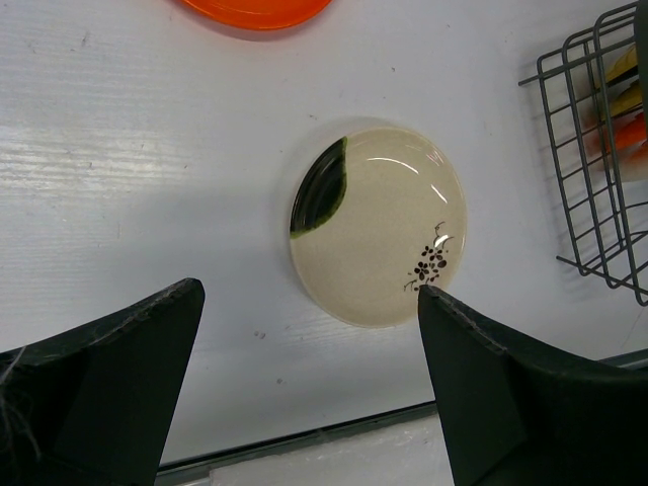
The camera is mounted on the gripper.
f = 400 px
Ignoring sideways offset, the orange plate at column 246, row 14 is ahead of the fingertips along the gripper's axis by 19 centimeters.
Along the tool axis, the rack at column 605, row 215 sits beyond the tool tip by 21 centimeters.
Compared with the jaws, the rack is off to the right.
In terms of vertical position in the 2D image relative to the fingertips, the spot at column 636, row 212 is further up.
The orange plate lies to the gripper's left.
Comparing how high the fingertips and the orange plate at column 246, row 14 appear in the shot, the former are lower.
